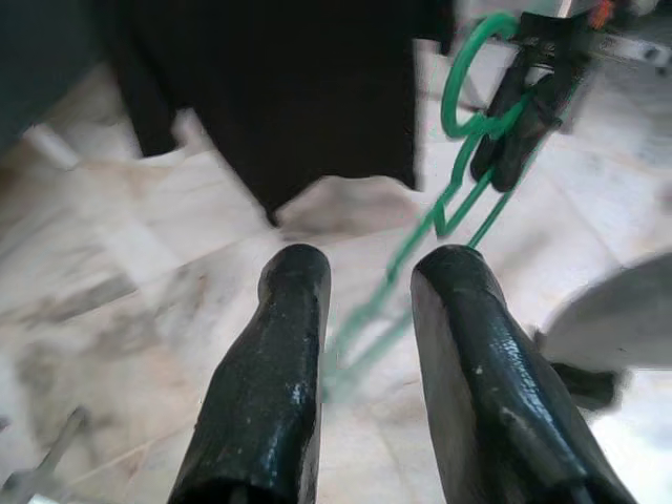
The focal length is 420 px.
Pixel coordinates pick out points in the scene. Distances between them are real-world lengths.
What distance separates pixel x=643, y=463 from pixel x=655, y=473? As the crow flies, pixel x=643, y=463 to pixel x=655, y=473 is 19 mm.
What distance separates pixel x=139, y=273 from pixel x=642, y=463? As the crow flies, pixel x=139, y=273 to pixel x=642, y=463 is 1042 mm.
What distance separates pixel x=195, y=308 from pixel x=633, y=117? As the crow flies, pixel x=195, y=308 to pixel x=633, y=117 is 1107 mm.
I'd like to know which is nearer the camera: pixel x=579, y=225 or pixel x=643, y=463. Pixel x=579, y=225 and pixel x=643, y=463 differ in depth, and the closer of them is pixel x=643, y=463.
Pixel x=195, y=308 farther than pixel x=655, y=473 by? Relative to the camera, pixel x=195, y=308 is deeper than pixel x=655, y=473 by 239 mm.
